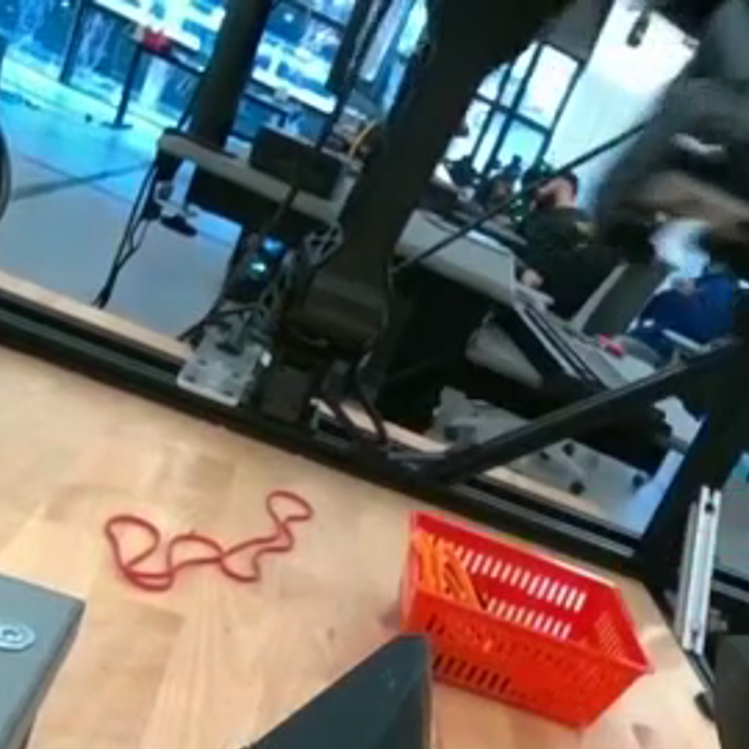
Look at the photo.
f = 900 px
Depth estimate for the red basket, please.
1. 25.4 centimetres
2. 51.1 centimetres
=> 2
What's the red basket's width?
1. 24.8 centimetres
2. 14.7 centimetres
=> 2
